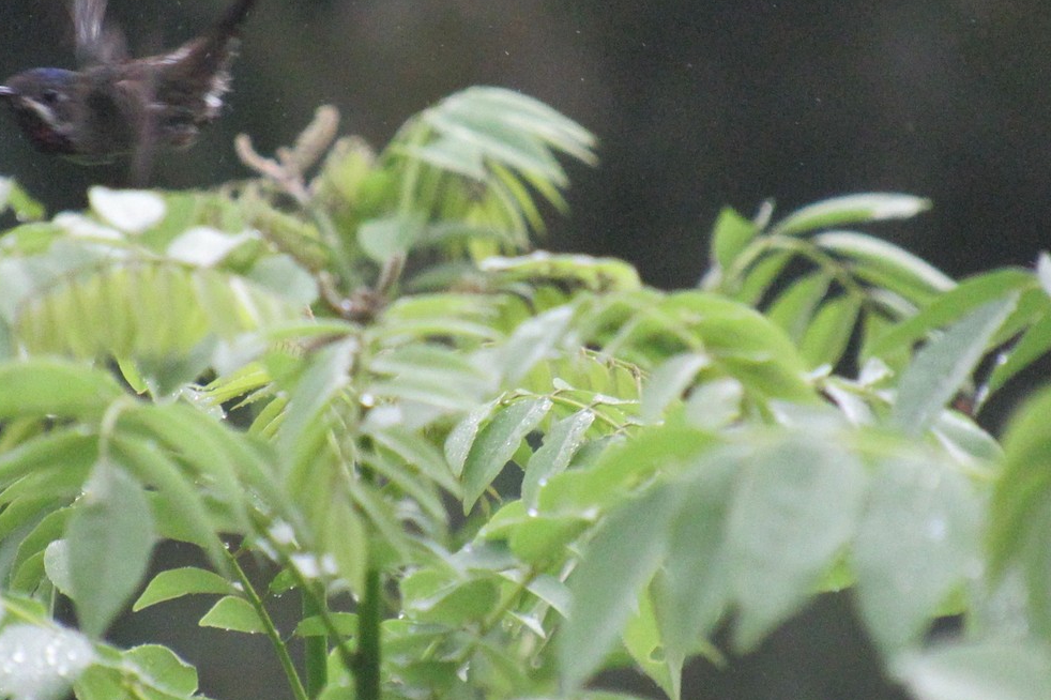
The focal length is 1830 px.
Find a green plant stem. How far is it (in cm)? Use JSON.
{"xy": [272, 636], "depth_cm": 46.5}
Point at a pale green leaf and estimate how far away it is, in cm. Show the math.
Location: (789, 528)
Edge pixels: (741, 645), (822, 443)
Span in the image = √((822 − 741)² + (645 − 443)²) = 218 px
Real span ≈ 3.8 cm
Depth = focal length × real span / span in the image = 1830 × 3.8 / 218 = 31.9 cm
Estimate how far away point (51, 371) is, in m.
0.345
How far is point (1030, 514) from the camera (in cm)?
31.7
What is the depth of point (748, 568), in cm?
31.5
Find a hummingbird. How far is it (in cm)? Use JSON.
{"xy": [121, 85], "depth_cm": 53.3}
